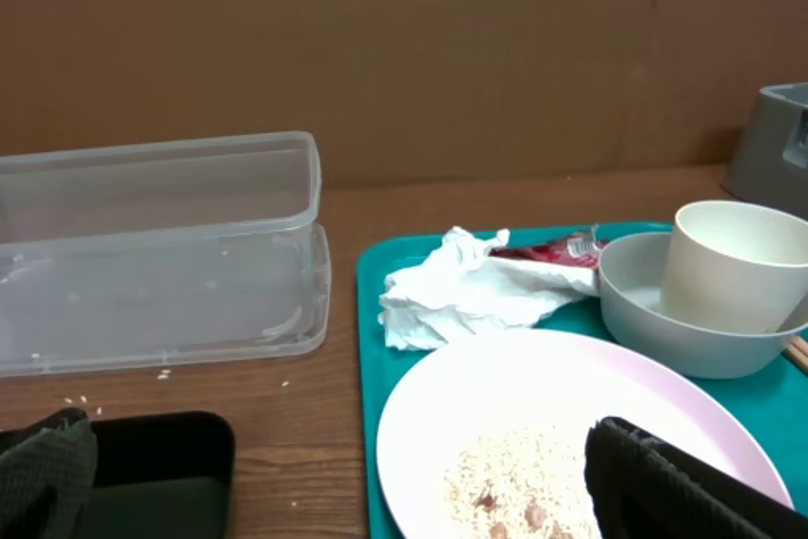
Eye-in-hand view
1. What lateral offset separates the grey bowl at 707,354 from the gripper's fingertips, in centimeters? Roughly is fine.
21 centimeters to the right.
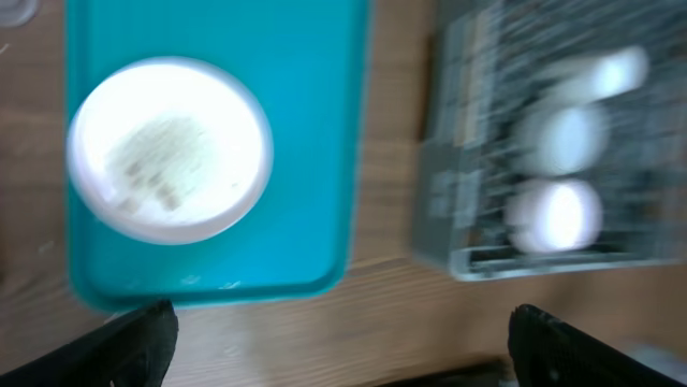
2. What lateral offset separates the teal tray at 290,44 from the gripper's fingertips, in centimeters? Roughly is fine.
7 centimeters to the left.
